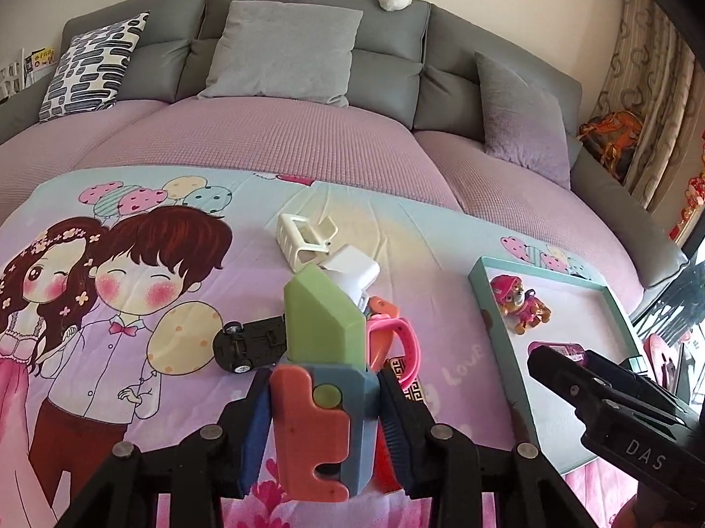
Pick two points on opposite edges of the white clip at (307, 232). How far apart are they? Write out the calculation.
Physical size ≈ 5.5 cm
Endpoints: (280, 247), (332, 220)
Size in pixels = √((332 - 280)² + (247 - 220)²) = 59 px
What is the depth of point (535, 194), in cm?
55.9
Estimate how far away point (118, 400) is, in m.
0.167
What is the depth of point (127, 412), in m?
0.164
